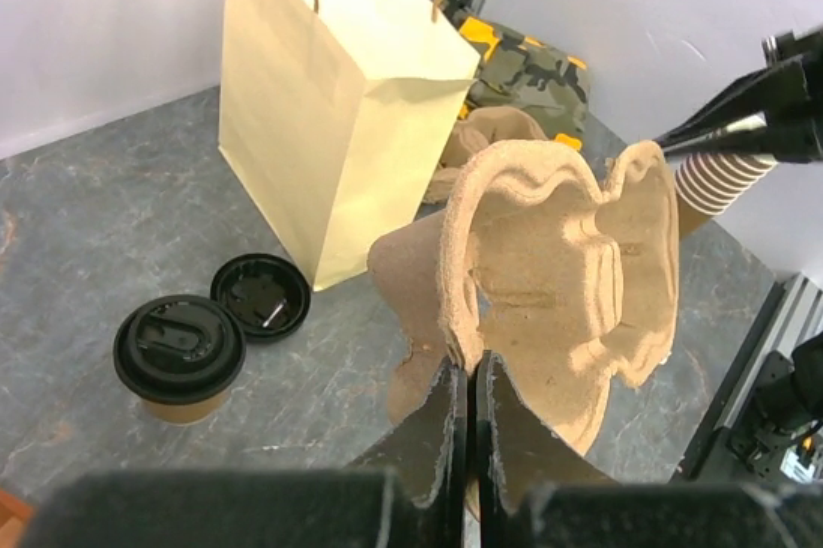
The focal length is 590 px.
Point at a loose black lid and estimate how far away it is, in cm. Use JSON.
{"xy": [262, 295], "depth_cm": 56.9}
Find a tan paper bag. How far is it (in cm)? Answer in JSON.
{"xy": [329, 95], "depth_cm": 44.2}
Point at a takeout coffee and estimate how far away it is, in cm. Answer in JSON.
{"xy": [179, 358], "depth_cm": 42.2}
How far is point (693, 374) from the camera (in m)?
0.751
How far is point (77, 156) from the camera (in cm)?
58.8
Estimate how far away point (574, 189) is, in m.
0.190
